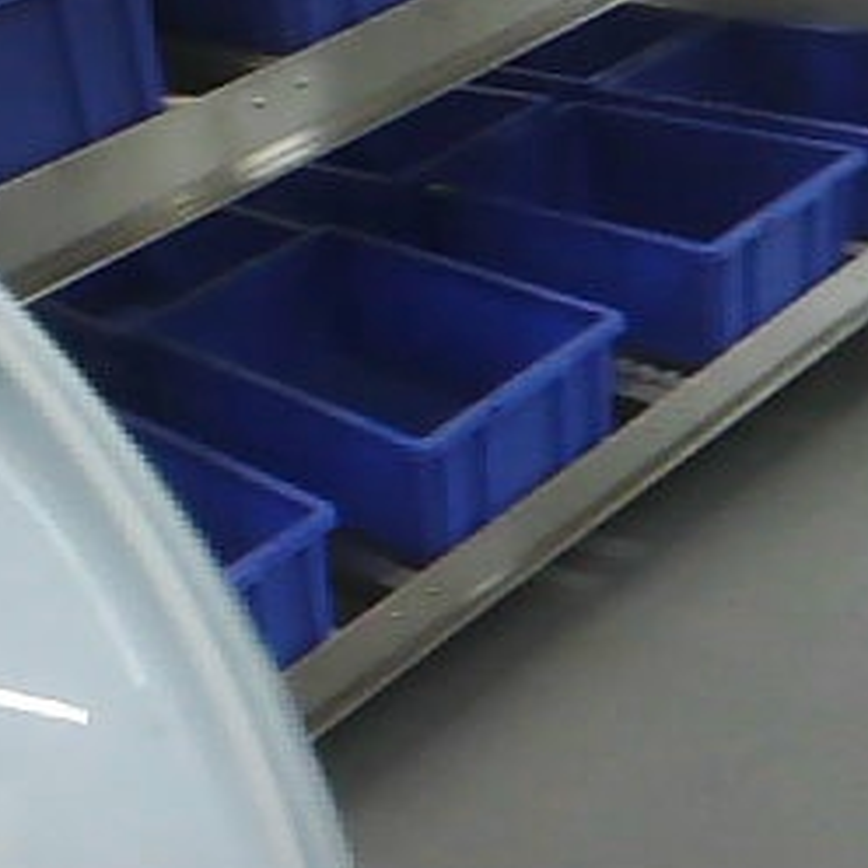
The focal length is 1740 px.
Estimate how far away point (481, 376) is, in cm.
237.0
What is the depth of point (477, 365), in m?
2.367
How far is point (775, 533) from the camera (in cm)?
215.9
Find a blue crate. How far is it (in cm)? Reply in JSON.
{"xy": [687, 250], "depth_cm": 233.1}
